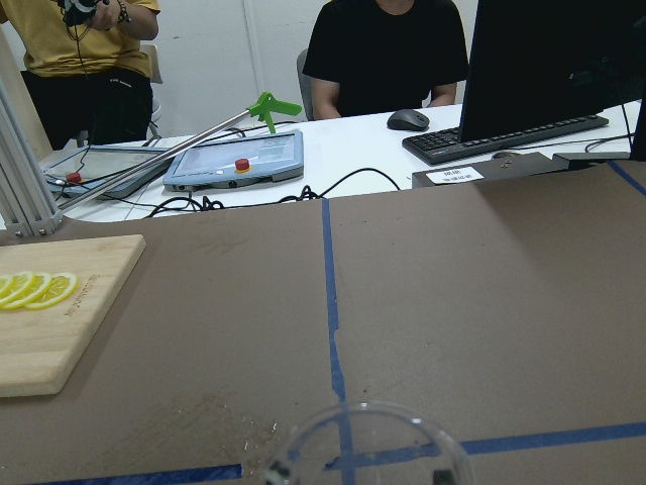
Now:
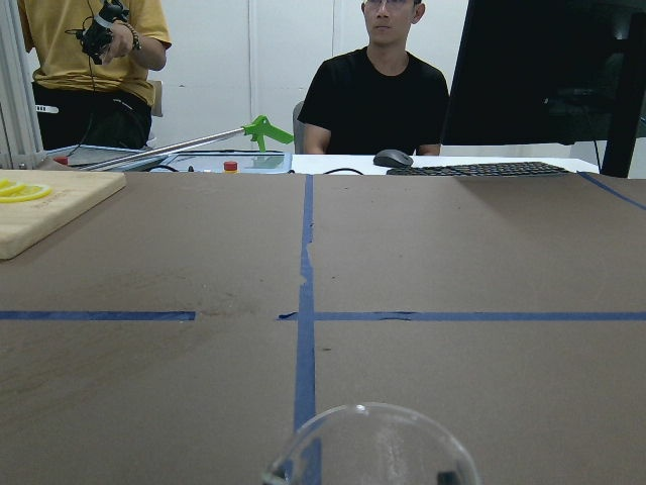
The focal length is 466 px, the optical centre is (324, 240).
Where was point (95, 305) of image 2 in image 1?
[148, 462]
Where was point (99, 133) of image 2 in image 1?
[103, 120]
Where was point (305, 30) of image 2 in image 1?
out of view
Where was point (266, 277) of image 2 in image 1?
[301, 397]
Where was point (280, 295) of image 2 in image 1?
[316, 428]
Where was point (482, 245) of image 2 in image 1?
[510, 312]
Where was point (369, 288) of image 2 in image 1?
[401, 405]
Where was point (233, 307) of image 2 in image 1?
[275, 453]
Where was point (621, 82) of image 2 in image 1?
out of view
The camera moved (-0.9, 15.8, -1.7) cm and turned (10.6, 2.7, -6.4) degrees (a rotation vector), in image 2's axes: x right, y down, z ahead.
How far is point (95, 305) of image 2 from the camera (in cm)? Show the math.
Same point in image 1: (148, 462)
Lens distortion: small
Without the rotation = (148, 462) rotated by (-10.6, -2.7, 6.4) degrees = (68, 559)
Shift in y = 559 - 305 = 254 px
Pixels from centre = 559 - 240 = 319 px
Depth = (focal length * move down - pixels from centre * move ahead) / shift = (466 * 15.8 - 319 * (-1.7)) / 254 = (7362.8 - (-542.3)) / 254 = 7905.1 / 254 = 31.1 cm
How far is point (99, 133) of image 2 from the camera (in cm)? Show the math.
Same point in image 1: (103, 120)
Lens distortion: small
Without the rotation = (103, 120) rotated by (-10.6, -2.7, 6.4) degrees = (94, 182)
Shift in y = 182 - 133 = 49 px
Pixels from centre = 182 - 240 = -58 px
Depth = (focal length * move down - pixels from centre * move ahead) / shift = (466 * 15.8 - (-58) * (-1.7)) / 49 = (7362.8 - 98.6) / 49 = 7264.2 / 49 = 148.2 cm
